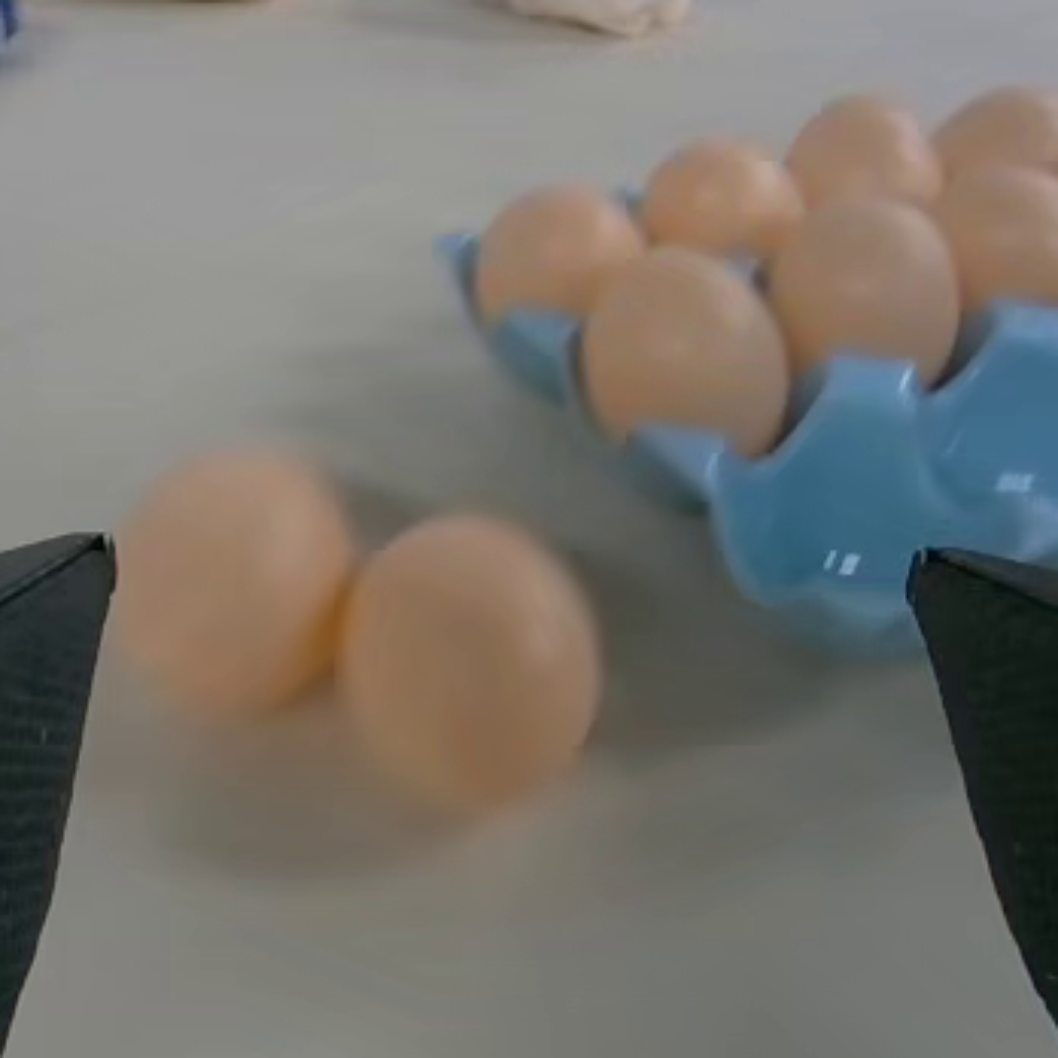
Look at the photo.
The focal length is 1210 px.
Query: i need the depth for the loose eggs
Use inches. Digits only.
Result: 7
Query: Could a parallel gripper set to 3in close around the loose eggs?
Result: Yes
